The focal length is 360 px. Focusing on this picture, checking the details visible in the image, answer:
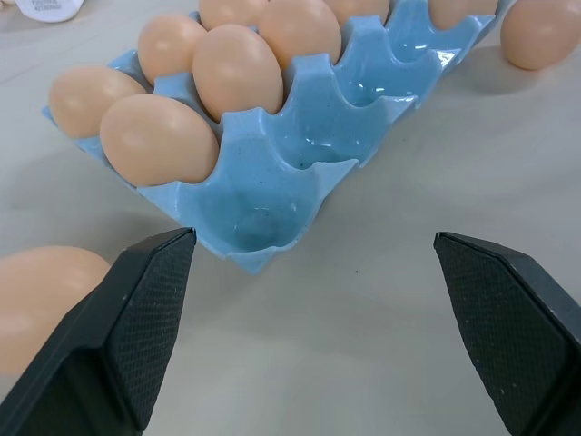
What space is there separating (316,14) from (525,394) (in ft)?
0.539

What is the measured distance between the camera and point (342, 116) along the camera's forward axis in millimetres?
173

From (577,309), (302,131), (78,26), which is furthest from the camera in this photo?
(78,26)

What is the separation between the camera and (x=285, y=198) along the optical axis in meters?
0.156

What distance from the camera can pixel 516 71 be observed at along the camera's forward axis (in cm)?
23.5

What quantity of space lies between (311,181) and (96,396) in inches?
4.25

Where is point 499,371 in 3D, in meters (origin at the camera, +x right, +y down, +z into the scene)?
(0.043, 0.031, 0.073)

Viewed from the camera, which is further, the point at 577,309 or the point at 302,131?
the point at 302,131

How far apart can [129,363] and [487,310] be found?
0.239 ft

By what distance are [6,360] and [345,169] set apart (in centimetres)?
14.1

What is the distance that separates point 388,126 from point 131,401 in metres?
0.149

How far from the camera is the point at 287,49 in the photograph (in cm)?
16.6

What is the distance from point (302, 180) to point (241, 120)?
0.116 feet

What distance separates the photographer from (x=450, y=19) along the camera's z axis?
0.690 feet

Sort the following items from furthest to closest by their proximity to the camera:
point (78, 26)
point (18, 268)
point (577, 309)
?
point (78, 26), point (18, 268), point (577, 309)

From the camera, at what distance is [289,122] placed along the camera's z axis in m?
0.169

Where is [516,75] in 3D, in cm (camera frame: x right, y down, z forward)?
(14.8, -9.4, 23.2)

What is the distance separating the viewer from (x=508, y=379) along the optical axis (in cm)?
7.0

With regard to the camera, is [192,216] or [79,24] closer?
[192,216]

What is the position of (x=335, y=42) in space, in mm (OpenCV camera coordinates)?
(22, -87, 175)

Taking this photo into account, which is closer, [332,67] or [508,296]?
[508,296]

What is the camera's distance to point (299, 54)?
0.167 metres

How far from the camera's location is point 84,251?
14.2cm
